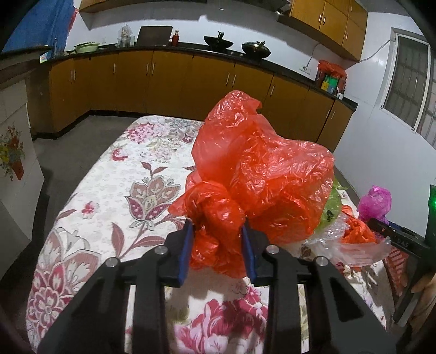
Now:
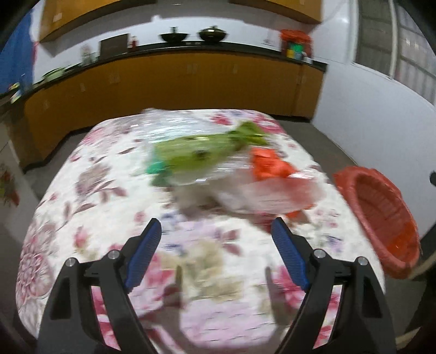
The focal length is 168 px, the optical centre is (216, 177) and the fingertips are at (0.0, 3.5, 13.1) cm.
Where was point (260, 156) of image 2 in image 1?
[349, 215]
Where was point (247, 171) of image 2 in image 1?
[348, 231]
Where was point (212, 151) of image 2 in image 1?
[333, 212]
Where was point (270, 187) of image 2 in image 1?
[364, 248]
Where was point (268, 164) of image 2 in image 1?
[356, 225]
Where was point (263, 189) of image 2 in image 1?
[358, 248]
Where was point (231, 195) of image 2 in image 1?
[324, 247]
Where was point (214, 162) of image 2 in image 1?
[332, 222]
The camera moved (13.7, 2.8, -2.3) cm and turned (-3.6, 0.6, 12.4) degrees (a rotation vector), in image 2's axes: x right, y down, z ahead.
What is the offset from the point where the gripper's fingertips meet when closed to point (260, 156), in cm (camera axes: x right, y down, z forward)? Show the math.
Match in image 1: (349, 215)
Lens distortion: too large to triangulate
Depth by eye ≈ 20.5 cm
Right of the camera ≈ 5.5 cm
Down from the camera ≈ -2.7 cm
From the fingertips = (right, down, depth) - fingertips = (5.5, -2.7, 20.5) - (0.0, 3.5, 13.1) = (5.5, -6.2, 7.4) cm
Between the fingers? no
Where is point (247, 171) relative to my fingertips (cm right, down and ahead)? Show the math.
Match in image 1: (348, 231)
Lens distortion: too large to triangulate
Depth by eye ≈ 17.8 cm
Right of the camera = (x - centre x) × depth / focal length = (247 - 216) × 17.8 / 168 = 3.3 cm
Down from the camera = (y - centre y) × depth / focal length = (171 - 177) × 17.8 / 168 = -0.6 cm
From the fingertips = (right, down, depth) - fingertips = (3.3, -0.6, 17.8) - (0.0, 3.5, 13.1) = (3.3, -4.1, 4.7) cm
Between the fingers? no
